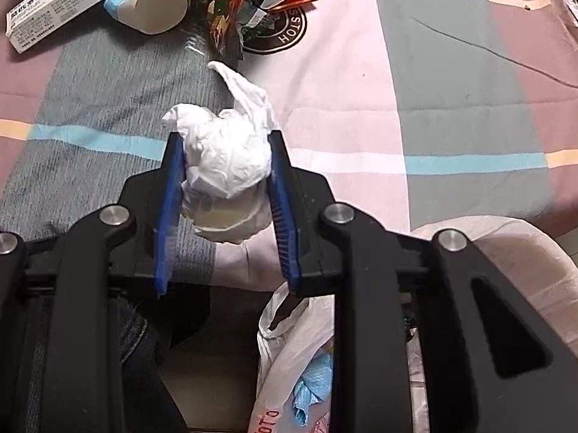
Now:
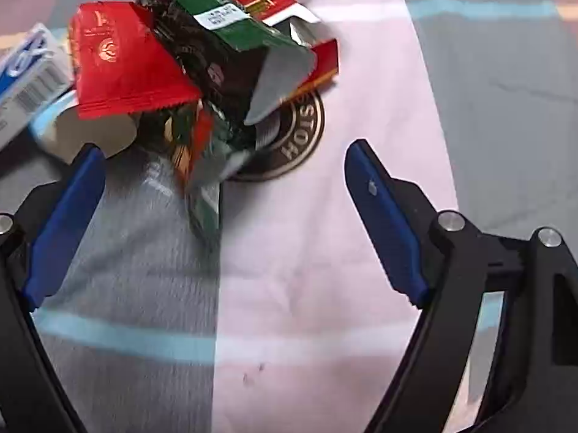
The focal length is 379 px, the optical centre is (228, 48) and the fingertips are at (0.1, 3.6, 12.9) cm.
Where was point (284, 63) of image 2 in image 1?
out of view
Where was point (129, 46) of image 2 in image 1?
out of view
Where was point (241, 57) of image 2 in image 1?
out of view
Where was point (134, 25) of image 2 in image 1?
out of view
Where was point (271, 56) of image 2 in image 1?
out of view
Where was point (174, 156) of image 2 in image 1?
[213, 24]
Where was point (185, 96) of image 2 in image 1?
out of view
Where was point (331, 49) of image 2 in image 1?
out of view
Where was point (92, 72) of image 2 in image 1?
out of view
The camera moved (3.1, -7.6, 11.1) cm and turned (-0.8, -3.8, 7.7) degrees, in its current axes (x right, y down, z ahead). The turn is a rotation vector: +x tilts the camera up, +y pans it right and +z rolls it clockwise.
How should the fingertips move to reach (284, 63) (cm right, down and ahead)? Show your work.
Match in image 1: out of view, so can't triangulate
Depth by eye: about 16.8 cm
Right of the camera = (x - centre x) * depth / focal length = (284 - 228) * 16.8 / 379 = 2.5 cm
Down from the camera = (y - centre y) * depth / focal length = (63 - 48) * 16.8 / 379 = 0.7 cm
Offset = (right, down, depth) - fingertips = (2.5, 0.7, 16.8) - (0.1, 3.6, 12.9) = (2.4, -2.9, 3.9) cm
Between the fingers? no
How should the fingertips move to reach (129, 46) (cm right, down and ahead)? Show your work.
Match in image 1: out of view, so can't triangulate
Depth by eye: about 18.1 cm
Right of the camera: about -4.9 cm
Down from the camera: about -0.1 cm
Offset = (right, down, depth) - fingertips = (-4.9, -0.1, 18.1) - (0.1, 3.6, 12.9) = (-5.0, -3.7, 5.2) cm
Between the fingers? no
